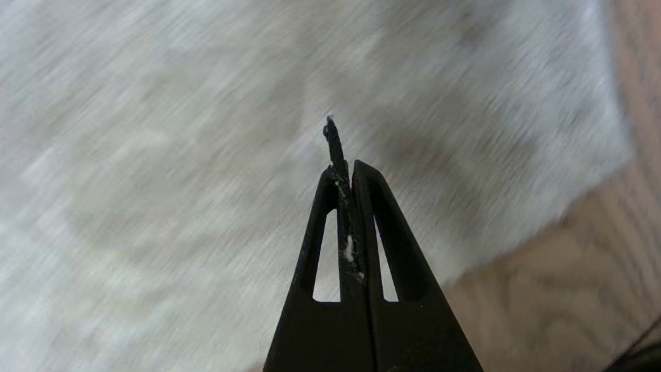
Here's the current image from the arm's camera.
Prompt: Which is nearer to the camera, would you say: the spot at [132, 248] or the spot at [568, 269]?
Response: spot at [132, 248]

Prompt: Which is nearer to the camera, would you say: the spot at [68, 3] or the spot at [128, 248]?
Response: spot at [68, 3]

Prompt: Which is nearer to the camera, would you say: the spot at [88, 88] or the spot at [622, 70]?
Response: spot at [88, 88]

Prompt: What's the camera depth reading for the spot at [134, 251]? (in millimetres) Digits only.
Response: 209

